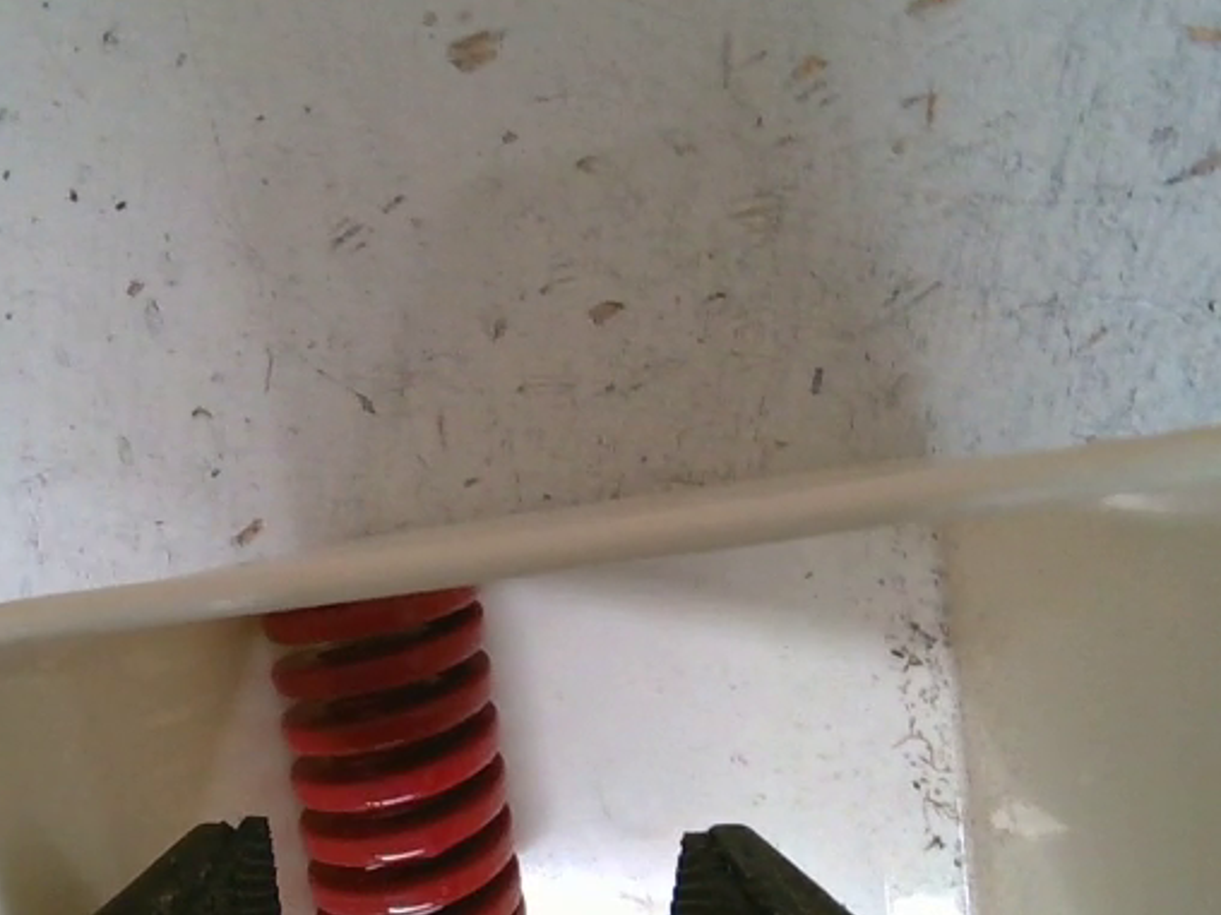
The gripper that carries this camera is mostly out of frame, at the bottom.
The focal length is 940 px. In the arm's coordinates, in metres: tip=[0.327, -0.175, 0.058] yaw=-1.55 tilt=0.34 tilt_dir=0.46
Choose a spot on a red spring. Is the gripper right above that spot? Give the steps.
Red spring: pixel (397, 793)
Going straight down, the gripper lands at: (534, 724)
Error right in the picture ≈ -0.015 m
Error up in the picture ≈ -0.001 m
Picture right, in the arm's axes = (cos(yaw), sin(yaw)) = (cos(-1.55), sin(-1.55)) = (0.021, -1.000)
Picture up, in the arm's axes = (-sin(yaw), cos(yaw)) = (1.000, 0.021)
Move = error right × picture right + error up × picture up = -0.015 × (0.021, -1.000) + (-0.001) × (1.000, 0.021) = (-0.001, 0.015) m
New position = tip + move = (0.327, -0.175) + (-0.001, 0.015) = (0.326, -0.160) m
Distance to move = √((-0.001)² + 0.015²) = 0.015 m
Lined up (within 0.02 m)? 0.015 < 0.02, so yes
